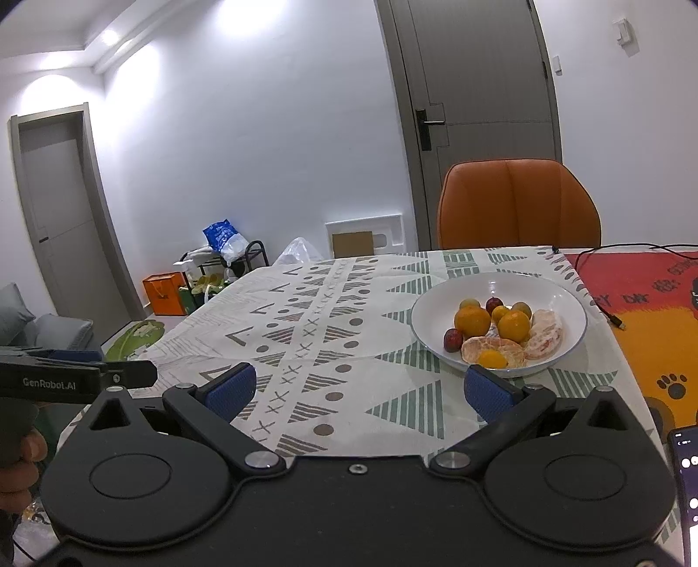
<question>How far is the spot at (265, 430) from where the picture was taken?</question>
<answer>Close to 290 mm.</answer>
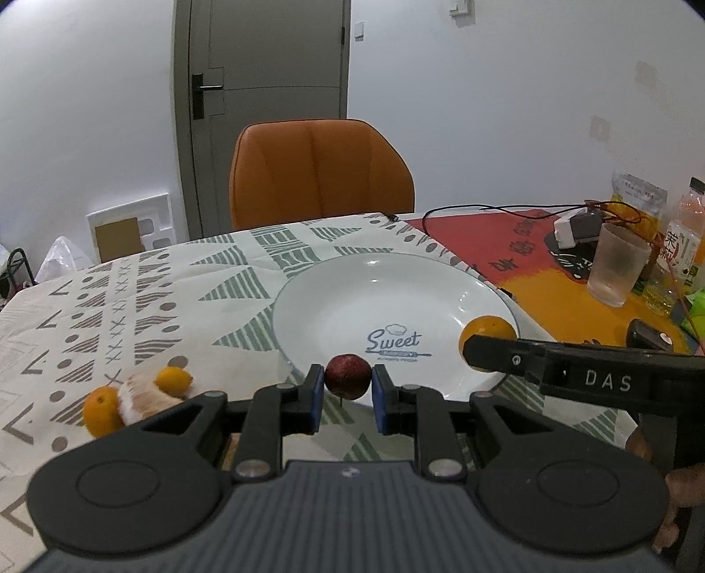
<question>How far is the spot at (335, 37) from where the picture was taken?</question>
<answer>Close to 1337 mm.</answer>
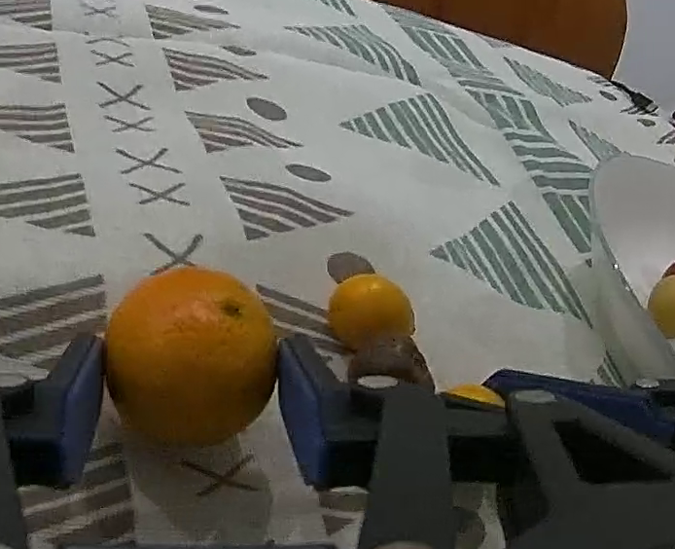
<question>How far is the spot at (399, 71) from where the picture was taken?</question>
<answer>Close to 382 mm.</answer>
